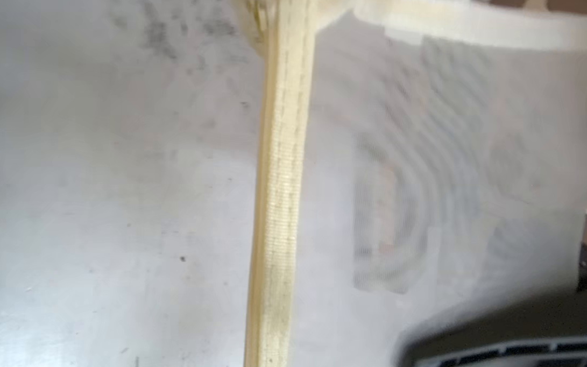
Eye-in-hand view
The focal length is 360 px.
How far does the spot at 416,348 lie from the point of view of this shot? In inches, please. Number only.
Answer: 5.8
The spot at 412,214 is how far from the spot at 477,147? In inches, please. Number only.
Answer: 1.2
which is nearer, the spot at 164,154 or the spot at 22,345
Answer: spot at 22,345
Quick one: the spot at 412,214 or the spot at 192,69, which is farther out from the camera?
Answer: spot at 192,69
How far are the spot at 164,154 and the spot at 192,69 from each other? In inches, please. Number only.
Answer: 1.9
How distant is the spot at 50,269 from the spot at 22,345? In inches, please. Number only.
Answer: 1.2
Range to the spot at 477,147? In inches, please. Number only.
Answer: 5.3
